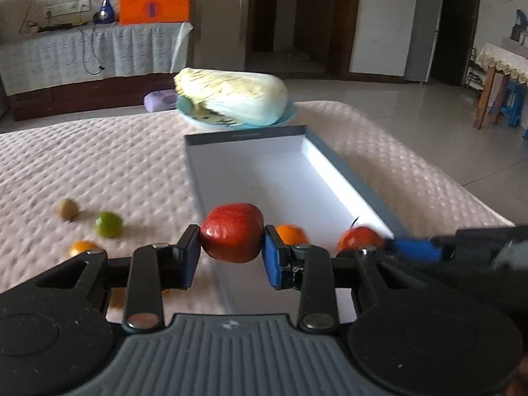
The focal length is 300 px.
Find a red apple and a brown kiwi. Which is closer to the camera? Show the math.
Red apple: at (231, 238), depth ≈ 13.8 cm
Brown kiwi: at (68, 210), depth ≈ 28.3 cm
Compare the depths: 13.8 < 28.3
Closer: red apple
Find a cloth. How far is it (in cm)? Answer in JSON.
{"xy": [34, 172], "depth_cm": 35.6}
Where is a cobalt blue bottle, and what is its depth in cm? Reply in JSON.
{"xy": [106, 1], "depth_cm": 157.9}
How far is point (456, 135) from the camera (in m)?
1.823
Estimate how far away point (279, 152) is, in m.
0.418
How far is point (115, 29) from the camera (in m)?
1.454
